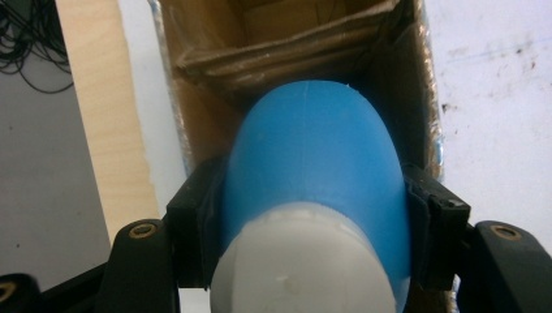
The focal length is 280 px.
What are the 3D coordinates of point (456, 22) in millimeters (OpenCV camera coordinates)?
(161, -120, 251)

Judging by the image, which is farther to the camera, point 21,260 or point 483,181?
point 21,260

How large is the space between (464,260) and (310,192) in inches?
1.70

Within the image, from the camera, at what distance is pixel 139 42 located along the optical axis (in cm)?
30.0

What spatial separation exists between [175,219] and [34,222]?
1.433 meters

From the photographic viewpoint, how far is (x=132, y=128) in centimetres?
32.5

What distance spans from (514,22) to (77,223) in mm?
1349

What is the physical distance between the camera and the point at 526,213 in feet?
0.837

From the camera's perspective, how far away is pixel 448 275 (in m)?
0.076

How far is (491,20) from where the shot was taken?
0.811ft

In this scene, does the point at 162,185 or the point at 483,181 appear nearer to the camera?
the point at 483,181

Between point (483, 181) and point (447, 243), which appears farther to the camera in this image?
point (483, 181)

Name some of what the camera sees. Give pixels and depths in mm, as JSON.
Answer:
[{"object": "blue bottle", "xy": [315, 162], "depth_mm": 76}]

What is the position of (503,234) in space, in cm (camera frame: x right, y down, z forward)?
(5.3, 1.8, 6.6)

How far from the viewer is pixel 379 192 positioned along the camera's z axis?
7.7 centimetres

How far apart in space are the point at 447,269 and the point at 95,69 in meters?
0.384

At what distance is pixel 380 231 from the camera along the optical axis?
0.241ft

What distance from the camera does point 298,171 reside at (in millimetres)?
75
